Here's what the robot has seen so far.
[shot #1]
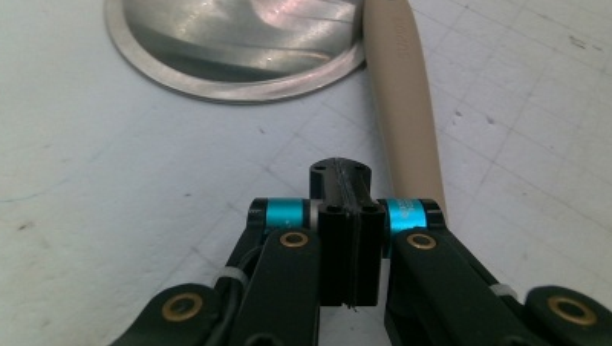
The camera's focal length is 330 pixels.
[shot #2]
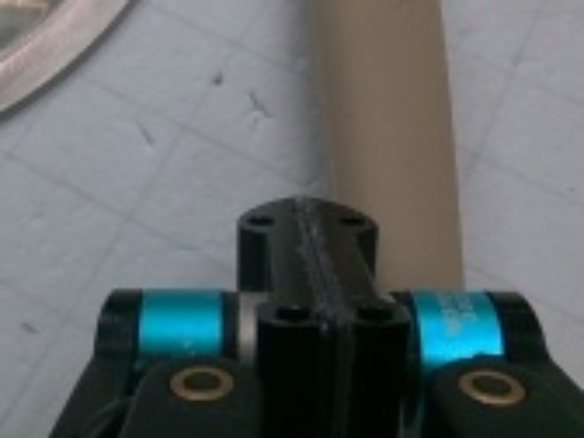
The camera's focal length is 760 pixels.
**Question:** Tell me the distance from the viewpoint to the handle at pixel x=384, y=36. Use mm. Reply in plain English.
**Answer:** I'd estimate 117 mm.

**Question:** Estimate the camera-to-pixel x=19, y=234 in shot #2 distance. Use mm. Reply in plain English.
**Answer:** I'd estimate 120 mm.

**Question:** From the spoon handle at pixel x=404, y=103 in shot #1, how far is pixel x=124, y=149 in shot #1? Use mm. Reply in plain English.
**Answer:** It comes to 112 mm.

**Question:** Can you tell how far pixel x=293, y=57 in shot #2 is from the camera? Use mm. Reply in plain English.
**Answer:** About 141 mm from the camera.

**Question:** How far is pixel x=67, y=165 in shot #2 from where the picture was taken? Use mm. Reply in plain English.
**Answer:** 127 mm, roughly.

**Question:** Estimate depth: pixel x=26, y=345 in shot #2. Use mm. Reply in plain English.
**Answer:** Depth: 113 mm.

